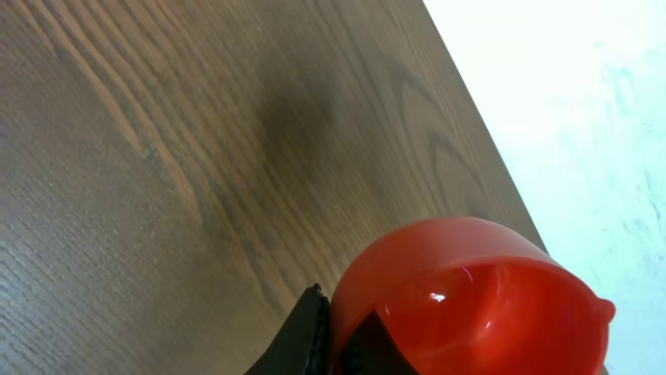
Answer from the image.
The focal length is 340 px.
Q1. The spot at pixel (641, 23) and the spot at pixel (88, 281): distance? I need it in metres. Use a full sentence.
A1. A string stretched from the spot at pixel (641, 23) to the spot at pixel (88, 281) would measure 0.469 metres.

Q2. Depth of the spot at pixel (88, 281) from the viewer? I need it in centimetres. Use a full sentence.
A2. From where the picture was taken, the spot at pixel (88, 281) is about 20.4 centimetres away.

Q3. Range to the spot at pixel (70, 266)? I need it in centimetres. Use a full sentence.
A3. In camera coordinates, the spot at pixel (70, 266) has a depth of 19.9 centimetres.

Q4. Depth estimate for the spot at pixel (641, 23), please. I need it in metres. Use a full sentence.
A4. The camera sees the spot at pixel (641, 23) at a depth of 0.291 metres.

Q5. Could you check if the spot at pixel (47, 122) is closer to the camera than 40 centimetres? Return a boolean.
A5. True

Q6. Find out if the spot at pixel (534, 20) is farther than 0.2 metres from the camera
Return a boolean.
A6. True

